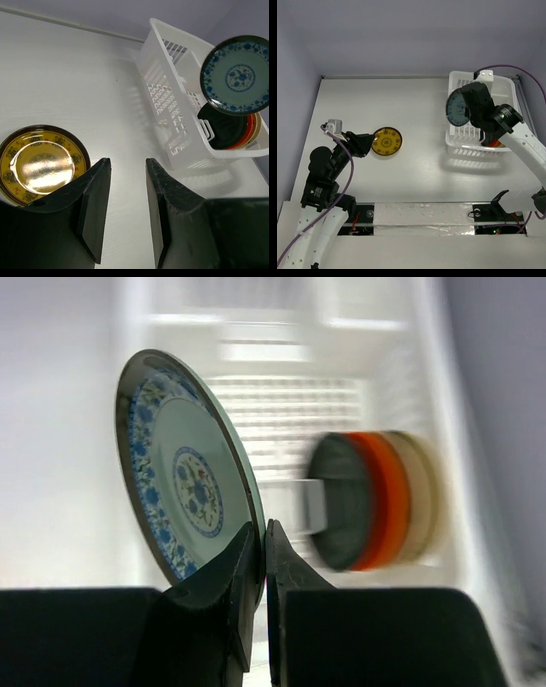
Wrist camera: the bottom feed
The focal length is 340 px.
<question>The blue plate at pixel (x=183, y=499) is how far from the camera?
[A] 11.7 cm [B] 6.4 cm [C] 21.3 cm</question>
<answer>[C]</answer>
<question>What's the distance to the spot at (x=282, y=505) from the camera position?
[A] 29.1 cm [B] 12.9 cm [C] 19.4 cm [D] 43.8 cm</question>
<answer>[D]</answer>
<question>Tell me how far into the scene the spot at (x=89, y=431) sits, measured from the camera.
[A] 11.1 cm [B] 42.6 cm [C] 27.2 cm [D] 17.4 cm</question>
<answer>[B]</answer>
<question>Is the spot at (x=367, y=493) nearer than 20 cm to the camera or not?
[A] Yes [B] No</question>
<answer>[B]</answer>
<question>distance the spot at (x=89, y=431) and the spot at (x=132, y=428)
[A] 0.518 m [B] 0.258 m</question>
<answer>[B]</answer>
